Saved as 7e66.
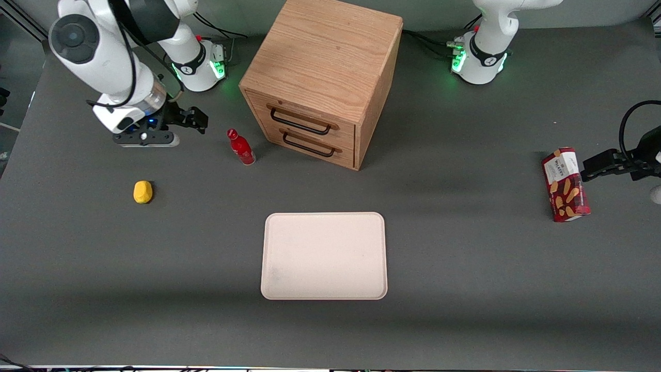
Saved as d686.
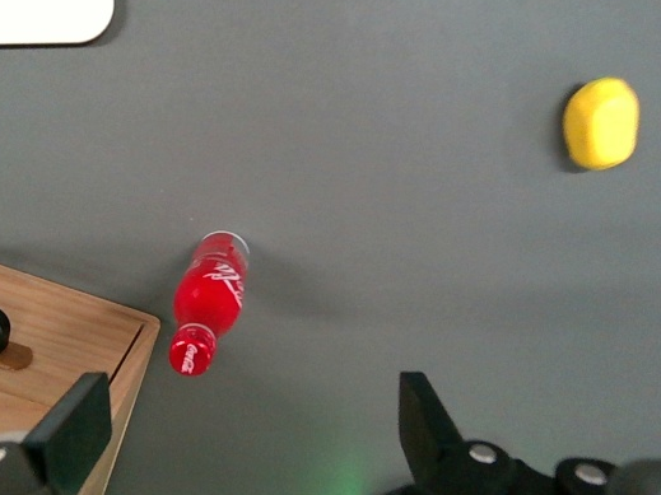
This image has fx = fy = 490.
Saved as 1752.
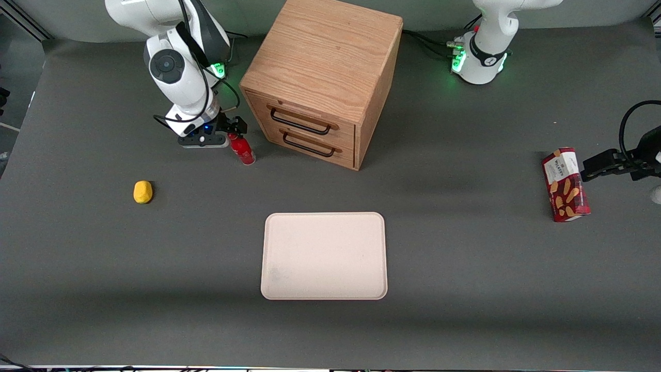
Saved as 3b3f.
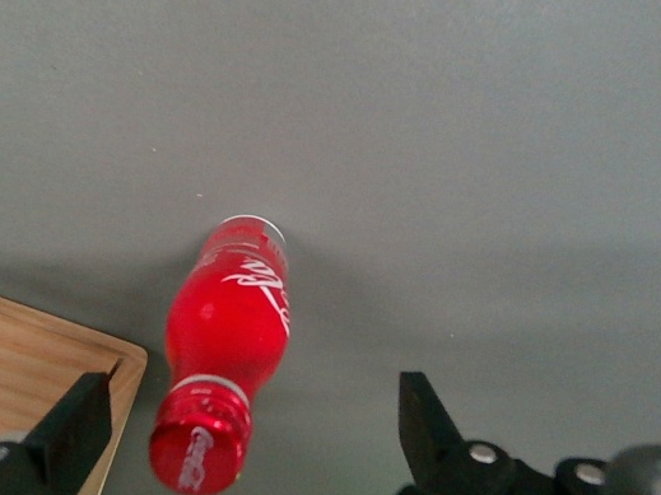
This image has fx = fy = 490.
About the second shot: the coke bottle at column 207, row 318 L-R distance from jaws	0.043 meters left.
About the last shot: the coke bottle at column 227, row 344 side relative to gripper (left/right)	Left.
